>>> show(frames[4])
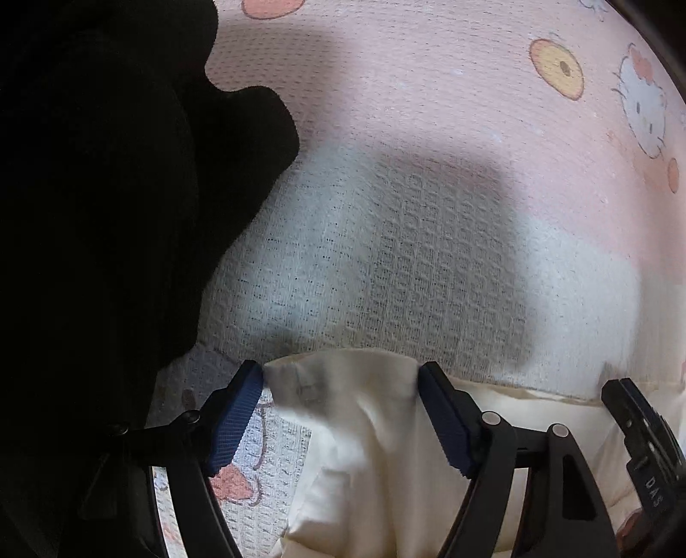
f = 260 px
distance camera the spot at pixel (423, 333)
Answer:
13.7 cm
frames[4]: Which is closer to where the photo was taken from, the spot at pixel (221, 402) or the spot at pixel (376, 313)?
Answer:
The spot at pixel (221, 402)
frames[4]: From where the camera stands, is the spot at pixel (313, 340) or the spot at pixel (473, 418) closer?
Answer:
The spot at pixel (473, 418)
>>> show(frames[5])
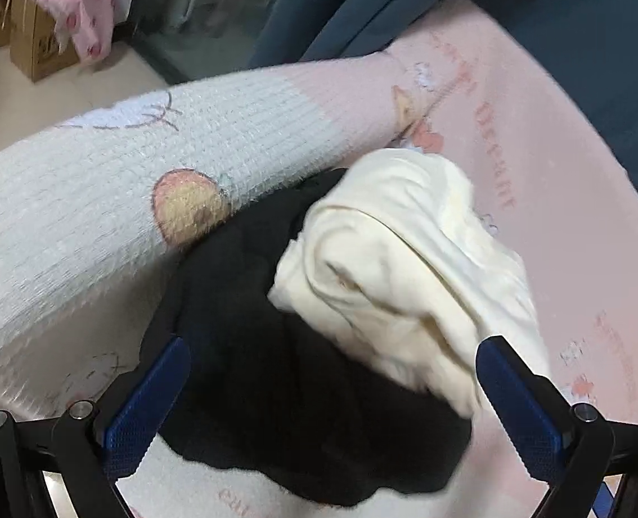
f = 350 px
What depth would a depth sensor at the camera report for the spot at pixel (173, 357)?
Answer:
10.0 cm
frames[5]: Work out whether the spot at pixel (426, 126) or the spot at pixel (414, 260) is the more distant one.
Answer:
The spot at pixel (426, 126)
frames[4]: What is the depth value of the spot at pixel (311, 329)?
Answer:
14.0 cm
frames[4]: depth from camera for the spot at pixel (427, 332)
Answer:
13.7 cm
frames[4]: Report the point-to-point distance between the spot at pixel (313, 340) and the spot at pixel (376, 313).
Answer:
3.7 cm
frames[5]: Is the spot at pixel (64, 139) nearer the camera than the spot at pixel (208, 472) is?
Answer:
Yes
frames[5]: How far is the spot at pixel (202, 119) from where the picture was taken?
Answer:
20.1 cm
